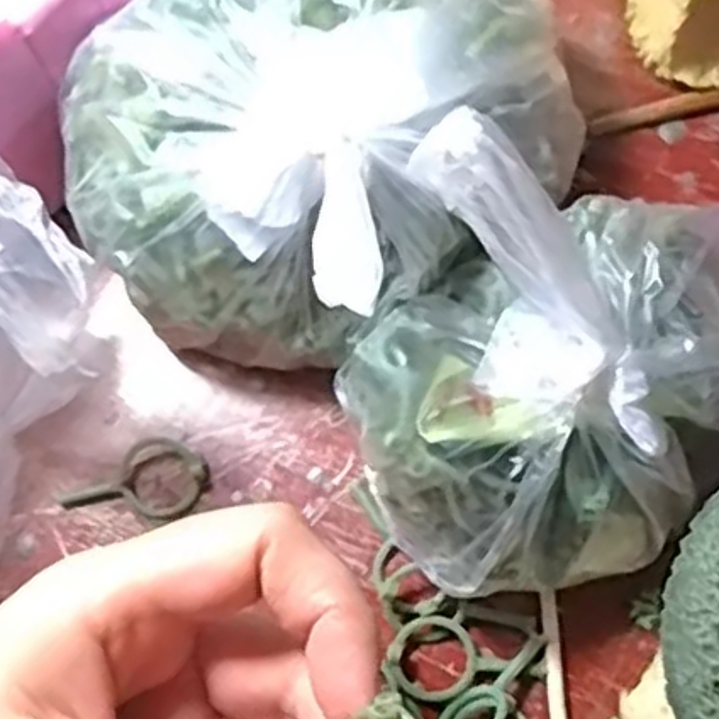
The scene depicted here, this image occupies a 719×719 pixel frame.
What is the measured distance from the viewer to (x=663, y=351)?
222 millimetres

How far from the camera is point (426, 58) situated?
0.251 m

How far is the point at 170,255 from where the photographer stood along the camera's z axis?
248 millimetres

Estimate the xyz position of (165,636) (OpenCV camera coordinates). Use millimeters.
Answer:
(-39, 57, 203)

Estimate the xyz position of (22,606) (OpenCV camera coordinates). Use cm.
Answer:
(-6.6, 4.9, 19.9)

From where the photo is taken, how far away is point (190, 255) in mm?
247

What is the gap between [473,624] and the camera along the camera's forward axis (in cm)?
26.6

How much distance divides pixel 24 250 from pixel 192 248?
0.043 metres

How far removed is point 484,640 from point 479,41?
0.155 metres

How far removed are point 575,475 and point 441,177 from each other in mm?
80

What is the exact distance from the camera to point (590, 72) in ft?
1.035

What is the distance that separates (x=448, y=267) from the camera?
0.265 metres

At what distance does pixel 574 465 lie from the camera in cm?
23.8

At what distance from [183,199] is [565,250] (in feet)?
0.292

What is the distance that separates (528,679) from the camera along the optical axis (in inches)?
10.27

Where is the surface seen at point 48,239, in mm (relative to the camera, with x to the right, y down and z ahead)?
(-66, -25, 221)
